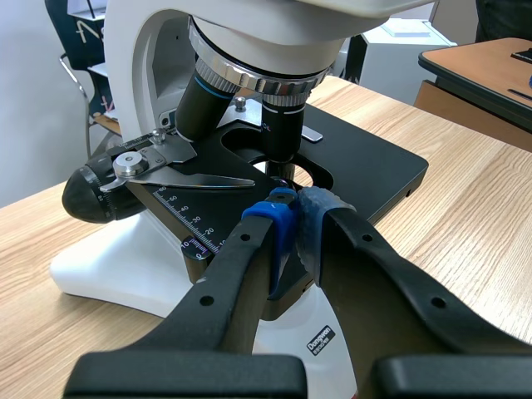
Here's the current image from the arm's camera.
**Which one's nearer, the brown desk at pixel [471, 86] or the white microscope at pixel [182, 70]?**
That would be the white microscope.

